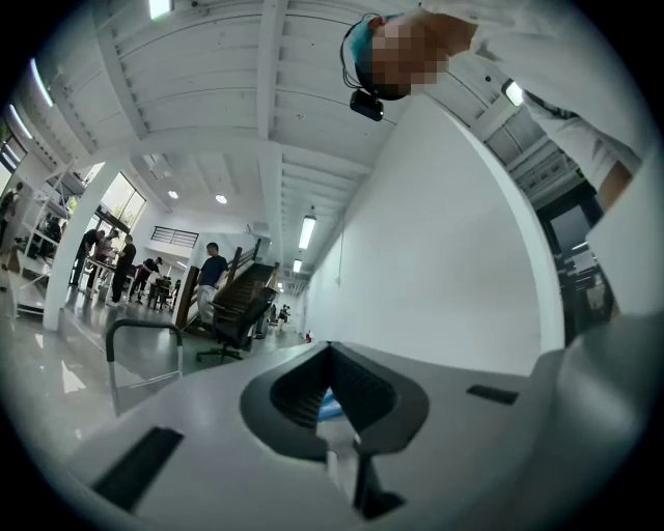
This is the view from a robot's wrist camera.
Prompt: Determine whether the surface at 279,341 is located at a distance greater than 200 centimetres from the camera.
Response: yep

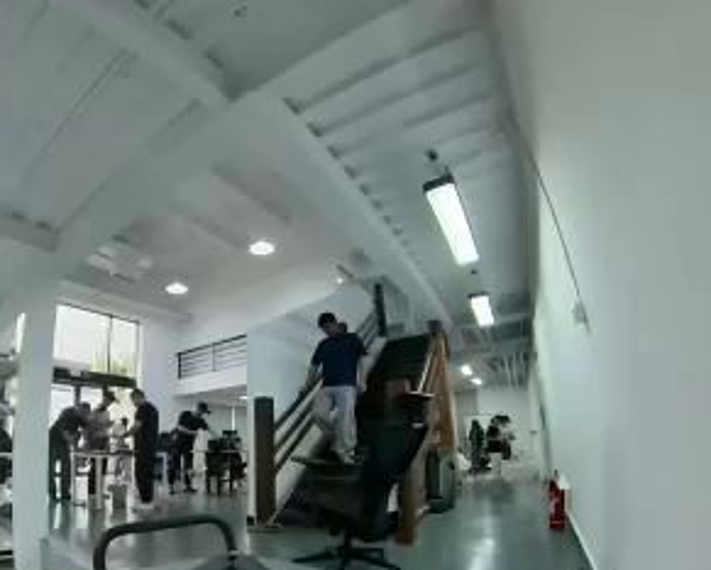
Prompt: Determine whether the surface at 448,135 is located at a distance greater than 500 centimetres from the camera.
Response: nope

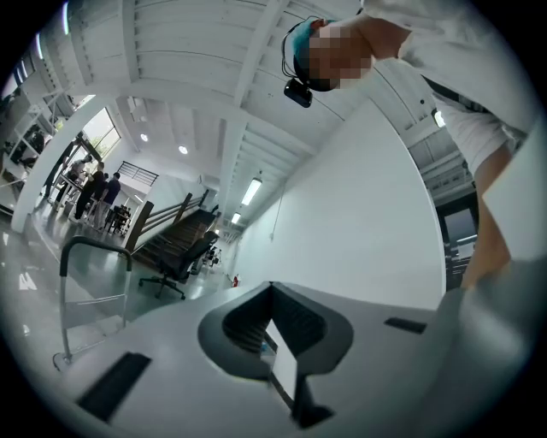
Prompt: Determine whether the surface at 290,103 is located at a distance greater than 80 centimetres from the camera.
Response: yep

